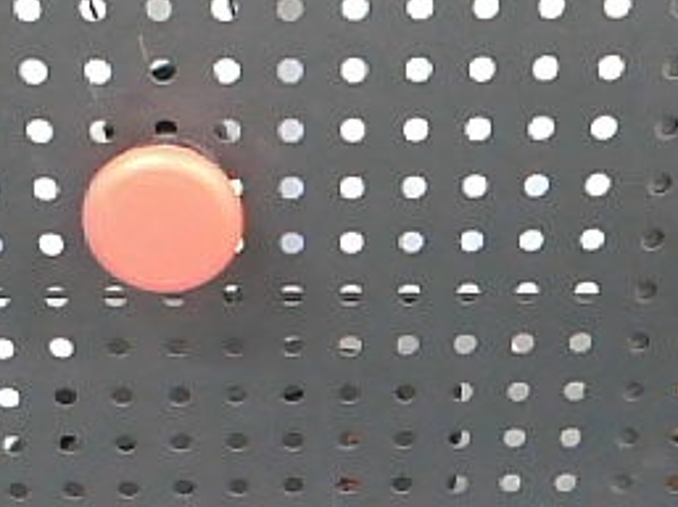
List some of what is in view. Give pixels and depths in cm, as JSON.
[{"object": "black perforated pegboard panel", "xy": [135, 273], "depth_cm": 31.9}]
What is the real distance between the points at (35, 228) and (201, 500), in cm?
9.6
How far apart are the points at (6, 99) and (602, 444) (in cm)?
19.0
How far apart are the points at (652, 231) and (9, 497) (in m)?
0.195
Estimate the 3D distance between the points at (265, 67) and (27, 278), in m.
0.086
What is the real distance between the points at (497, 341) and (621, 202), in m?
0.051
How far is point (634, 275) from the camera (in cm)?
34.6
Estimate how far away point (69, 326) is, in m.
0.351
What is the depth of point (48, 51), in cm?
31.6
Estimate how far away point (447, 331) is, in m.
0.351
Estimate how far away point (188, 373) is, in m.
0.358
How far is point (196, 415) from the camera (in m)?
0.364
